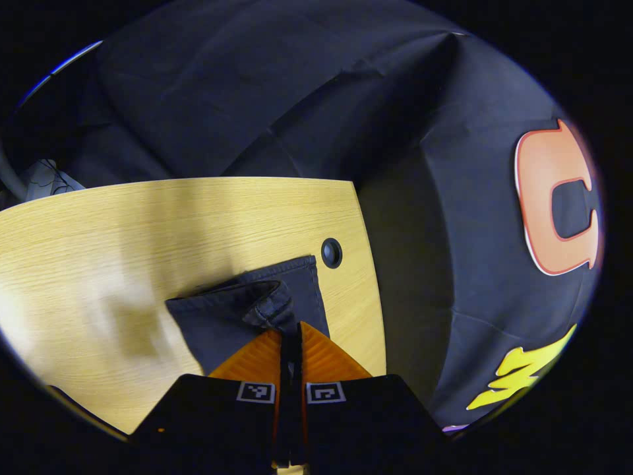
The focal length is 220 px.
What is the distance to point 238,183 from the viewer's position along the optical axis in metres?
0.252

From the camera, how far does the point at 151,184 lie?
16.7cm

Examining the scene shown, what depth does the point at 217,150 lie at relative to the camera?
495 mm

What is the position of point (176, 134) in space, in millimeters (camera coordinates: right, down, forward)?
(-396, -347, 444)

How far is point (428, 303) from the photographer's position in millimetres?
384

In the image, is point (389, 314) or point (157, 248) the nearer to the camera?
point (157, 248)

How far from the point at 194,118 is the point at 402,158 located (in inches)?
20.89

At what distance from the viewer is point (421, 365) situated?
1.335 ft

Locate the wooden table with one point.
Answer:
[93,237]

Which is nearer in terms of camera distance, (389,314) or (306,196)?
(306,196)

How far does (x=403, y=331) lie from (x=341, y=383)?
470 millimetres

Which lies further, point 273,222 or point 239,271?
point 273,222

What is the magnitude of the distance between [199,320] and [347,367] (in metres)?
0.156

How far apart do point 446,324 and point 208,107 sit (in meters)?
0.809

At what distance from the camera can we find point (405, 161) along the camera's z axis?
14.01 inches

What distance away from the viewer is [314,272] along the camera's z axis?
0.315m

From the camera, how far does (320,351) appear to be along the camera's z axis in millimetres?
101

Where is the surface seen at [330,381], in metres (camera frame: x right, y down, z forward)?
(0.008, 0.072, 0.072)
